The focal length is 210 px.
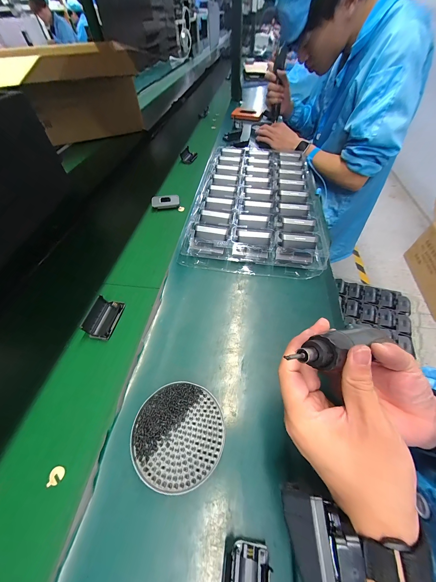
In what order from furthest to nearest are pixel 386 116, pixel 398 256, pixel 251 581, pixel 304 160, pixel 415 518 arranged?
pixel 398 256 > pixel 304 160 > pixel 386 116 > pixel 251 581 > pixel 415 518

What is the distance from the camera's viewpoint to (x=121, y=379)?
36.4cm

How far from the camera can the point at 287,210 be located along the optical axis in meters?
0.50

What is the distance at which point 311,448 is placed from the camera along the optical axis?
0.527 feet

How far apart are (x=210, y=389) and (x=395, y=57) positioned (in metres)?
0.80

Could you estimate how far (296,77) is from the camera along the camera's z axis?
1.17 metres

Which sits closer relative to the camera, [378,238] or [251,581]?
[251,581]

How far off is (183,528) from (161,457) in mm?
70

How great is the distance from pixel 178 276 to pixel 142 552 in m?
0.37

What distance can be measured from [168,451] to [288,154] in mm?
799

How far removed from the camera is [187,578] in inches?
8.43

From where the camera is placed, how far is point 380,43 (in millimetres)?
498

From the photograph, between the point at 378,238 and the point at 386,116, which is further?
the point at 378,238

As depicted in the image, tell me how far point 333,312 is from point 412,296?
1.31 metres

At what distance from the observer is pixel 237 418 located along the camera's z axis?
0.960ft

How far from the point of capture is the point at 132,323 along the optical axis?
0.41 metres

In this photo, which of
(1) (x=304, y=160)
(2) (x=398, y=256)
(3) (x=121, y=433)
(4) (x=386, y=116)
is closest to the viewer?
(3) (x=121, y=433)

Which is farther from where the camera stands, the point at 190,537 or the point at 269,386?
the point at 269,386

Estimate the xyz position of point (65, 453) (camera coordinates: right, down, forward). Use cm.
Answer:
(-19.9, 21.1, 28.0)

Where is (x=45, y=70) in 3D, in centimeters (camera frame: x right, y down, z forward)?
(-63.9, -81.5, 79.6)

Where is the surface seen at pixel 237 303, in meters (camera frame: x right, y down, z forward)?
(0.036, 0.024, 0.408)

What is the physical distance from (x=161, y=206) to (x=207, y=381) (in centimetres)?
48.2

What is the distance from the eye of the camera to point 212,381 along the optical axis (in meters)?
0.33
